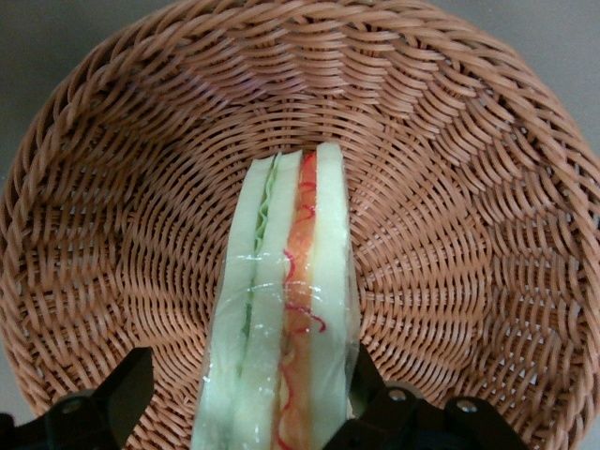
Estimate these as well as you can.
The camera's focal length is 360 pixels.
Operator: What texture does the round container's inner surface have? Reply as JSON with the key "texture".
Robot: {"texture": "woven wicker"}
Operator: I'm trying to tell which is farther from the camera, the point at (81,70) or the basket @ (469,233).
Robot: The basket @ (469,233)
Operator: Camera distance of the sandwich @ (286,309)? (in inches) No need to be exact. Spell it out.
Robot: Five inches
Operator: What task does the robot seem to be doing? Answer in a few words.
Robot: Moving a sandwich into or out of a basket
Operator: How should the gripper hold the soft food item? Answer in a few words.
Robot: Gently, without squashing it
